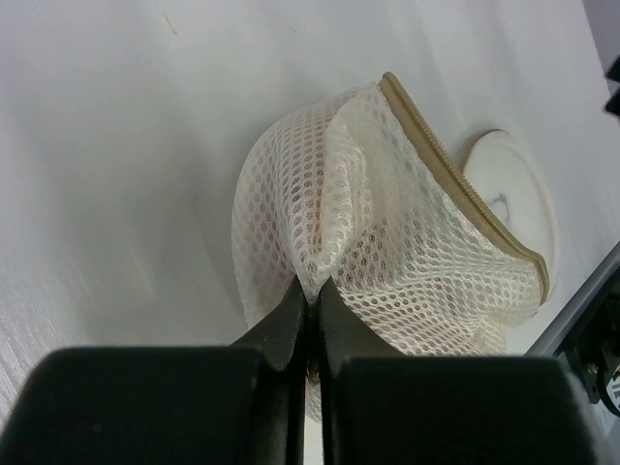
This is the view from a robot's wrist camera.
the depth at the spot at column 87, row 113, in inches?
6.4 in
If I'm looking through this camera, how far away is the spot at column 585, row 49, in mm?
493 mm
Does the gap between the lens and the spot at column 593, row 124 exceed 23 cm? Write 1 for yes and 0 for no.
1
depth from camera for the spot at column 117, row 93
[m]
0.171 m
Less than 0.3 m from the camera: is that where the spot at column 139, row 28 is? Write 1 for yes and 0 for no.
1
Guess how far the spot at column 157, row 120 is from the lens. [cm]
18.0 cm
